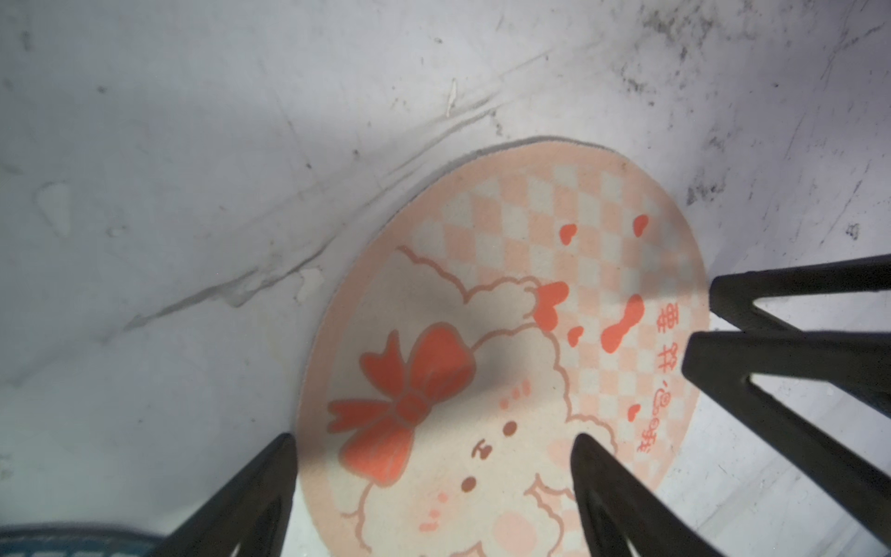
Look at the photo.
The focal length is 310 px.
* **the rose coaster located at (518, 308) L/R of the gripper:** right
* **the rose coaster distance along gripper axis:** 0.033 metres
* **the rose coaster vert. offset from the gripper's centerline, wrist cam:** up by 0.027 metres
